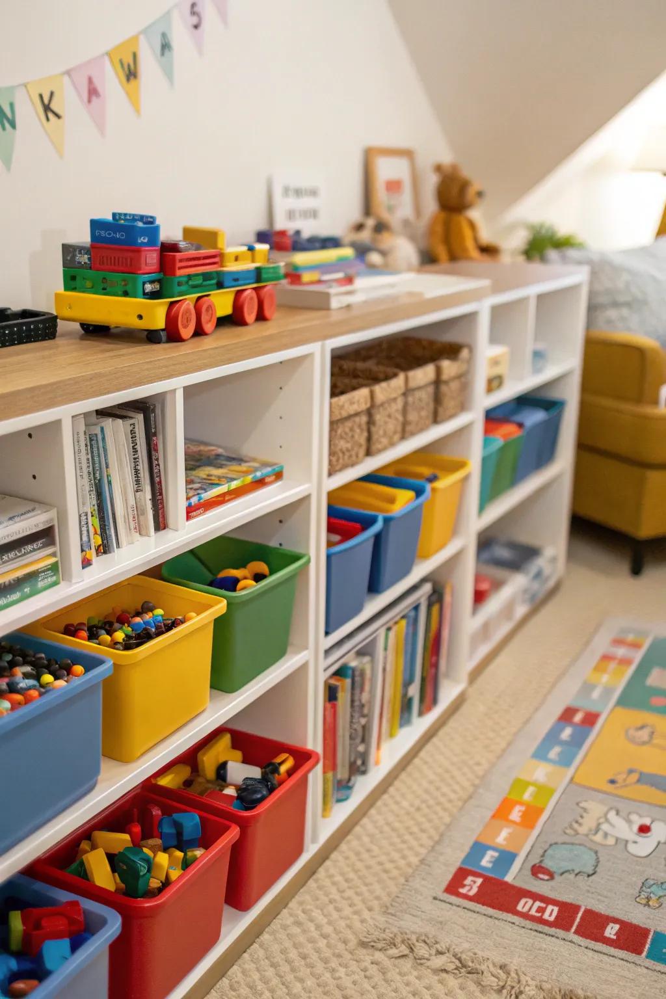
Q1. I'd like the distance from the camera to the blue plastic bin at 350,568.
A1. 7.3 ft from the camera.

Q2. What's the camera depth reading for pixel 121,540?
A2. Roughly 6.0 ft.

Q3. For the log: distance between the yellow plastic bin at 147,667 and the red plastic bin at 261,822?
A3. That's roughly 1.1 ft.

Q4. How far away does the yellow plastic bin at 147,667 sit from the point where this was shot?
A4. The camera is 6.0 ft from the yellow plastic bin at 147,667.

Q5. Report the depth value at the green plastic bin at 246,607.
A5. Approximately 6.5 ft.

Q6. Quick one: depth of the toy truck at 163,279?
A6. It's about 6.3 ft away.

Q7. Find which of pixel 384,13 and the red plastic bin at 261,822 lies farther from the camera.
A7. pixel 384,13

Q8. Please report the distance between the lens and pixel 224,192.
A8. Close to 8.2 ft.

